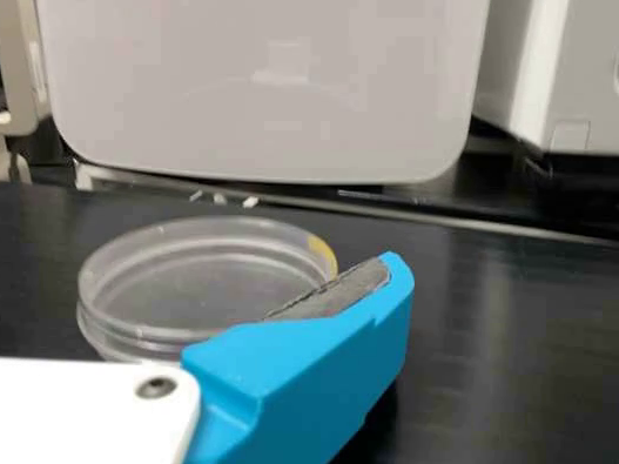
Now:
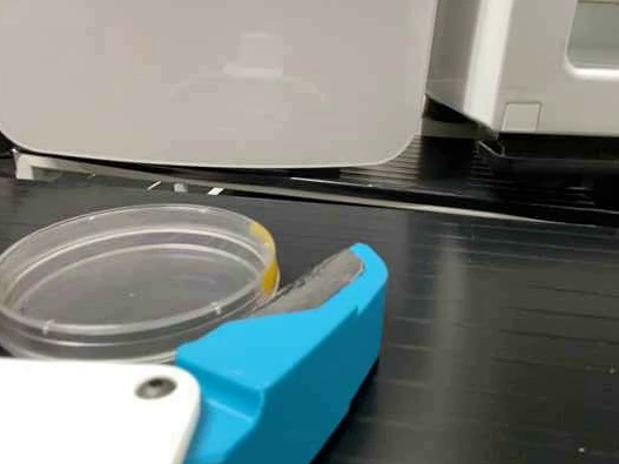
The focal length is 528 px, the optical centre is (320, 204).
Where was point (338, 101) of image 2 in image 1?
[385, 118]
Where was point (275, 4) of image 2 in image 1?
[326, 24]
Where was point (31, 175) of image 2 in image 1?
[90, 185]
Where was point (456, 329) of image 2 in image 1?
[507, 344]
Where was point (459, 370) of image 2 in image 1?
[512, 384]
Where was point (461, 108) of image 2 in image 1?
[507, 126]
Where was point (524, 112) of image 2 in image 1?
[573, 131]
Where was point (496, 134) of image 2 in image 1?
[544, 153]
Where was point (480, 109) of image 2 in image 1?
[529, 128]
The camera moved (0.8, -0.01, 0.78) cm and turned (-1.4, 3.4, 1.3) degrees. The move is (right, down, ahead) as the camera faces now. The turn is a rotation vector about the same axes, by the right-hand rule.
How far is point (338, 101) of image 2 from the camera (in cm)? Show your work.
Same point in image 1: (385, 118)
Lens distortion: small
With the camera's turn undone = (385, 118) rotated by (1.4, -3.4, -1.3) degrees = (351, 104)
Shift in x = 351 - 338 = 13 px
Pixels from centre = 351 - 320 = 31 px
Depth = (focal length * move right - pixels from centre * move ahead) / shift = (528 * 0.8 - 31 * 0.78) / 13 = (422.4 - 24.18) / 13 = 398.22 / 13 = 30.6 cm
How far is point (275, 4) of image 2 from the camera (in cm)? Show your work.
Same point in image 1: (326, 24)
Lens distortion: small
With the camera's turn undone = (326, 24) rotated by (1.4, -3.4, -1.3) degrees = (290, 9)
Shift in x = 290 - 275 = 15 px
Pixels from centre = 290 - 320 = -30 px
Depth = (focal length * move right - pixels from centre * move ahead) / shift = (528 * 0.8 - (-30) * 0.78) / 15 = (422.4 - (-23.4)) / 15 = 445.8 / 15 = 29.7 cm
